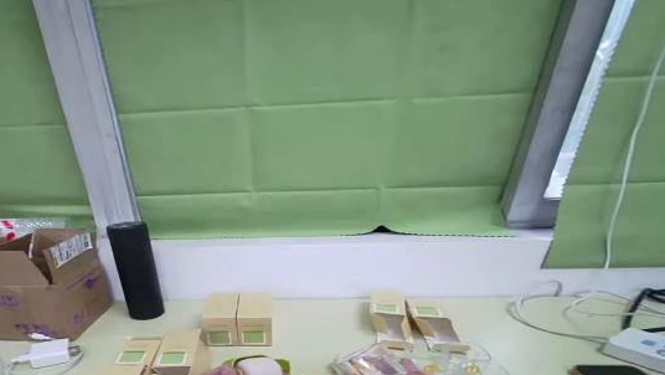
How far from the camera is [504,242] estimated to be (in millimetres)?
802

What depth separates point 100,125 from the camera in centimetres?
68.4

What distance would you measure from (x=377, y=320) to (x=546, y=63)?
0.57 m

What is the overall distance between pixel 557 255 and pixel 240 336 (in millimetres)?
578

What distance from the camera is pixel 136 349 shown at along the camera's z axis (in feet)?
1.41

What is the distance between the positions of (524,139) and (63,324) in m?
0.86

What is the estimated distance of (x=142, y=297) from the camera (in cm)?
59.7

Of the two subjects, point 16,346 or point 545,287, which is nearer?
point 16,346

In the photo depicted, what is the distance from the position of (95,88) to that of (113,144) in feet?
0.37

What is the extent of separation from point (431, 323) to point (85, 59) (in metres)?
0.76

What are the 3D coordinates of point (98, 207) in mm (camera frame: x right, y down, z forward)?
(-440, 36, 700)

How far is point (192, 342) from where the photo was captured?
460mm

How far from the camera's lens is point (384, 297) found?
2.144 feet

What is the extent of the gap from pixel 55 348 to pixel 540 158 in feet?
2.90

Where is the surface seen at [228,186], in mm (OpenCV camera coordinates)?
(-197, -7, 771)

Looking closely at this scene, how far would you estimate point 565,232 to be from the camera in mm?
775

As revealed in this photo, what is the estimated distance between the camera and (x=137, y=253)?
0.59 m

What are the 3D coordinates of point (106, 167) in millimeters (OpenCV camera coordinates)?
(-403, -58, 693)

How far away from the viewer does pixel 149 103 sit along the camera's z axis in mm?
710

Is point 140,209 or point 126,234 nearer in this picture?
point 126,234
